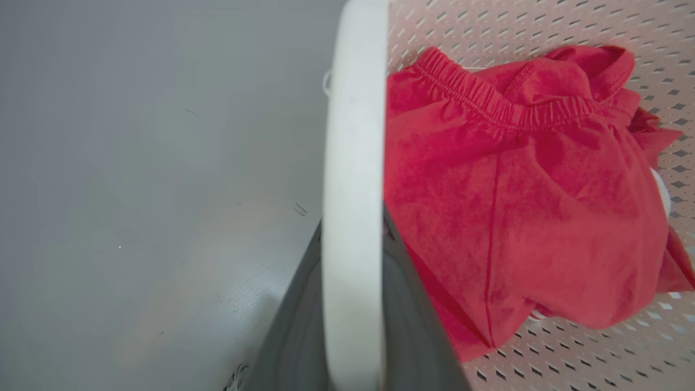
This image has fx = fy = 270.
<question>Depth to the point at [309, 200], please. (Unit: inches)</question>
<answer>15.7 inches, roughly.</answer>
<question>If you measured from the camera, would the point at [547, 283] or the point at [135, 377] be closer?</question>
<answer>I'd say the point at [547, 283].</answer>
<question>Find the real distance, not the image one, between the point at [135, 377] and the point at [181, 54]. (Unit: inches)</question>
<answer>I'd say 17.1 inches.</answer>
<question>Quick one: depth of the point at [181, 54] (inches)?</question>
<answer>Close to 14.1 inches.</answer>
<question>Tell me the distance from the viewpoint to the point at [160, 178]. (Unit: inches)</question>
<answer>I'd say 14.3 inches.</answer>
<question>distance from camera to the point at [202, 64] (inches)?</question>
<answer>Looks like 14.3 inches.</answer>
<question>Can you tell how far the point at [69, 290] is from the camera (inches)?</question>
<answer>The point at [69, 290] sits about 12.8 inches away.</answer>
